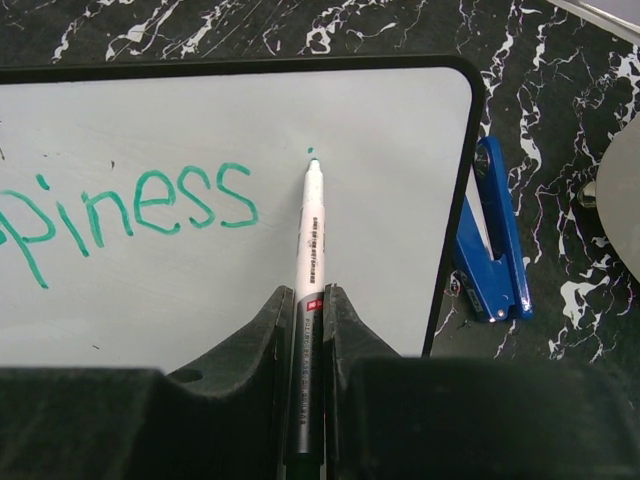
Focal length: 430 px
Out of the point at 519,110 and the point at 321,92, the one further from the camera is the point at 519,110.
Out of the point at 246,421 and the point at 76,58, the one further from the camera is the point at 76,58.
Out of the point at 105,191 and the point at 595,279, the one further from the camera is the point at 595,279.
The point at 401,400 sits 0.032 meters from the camera.
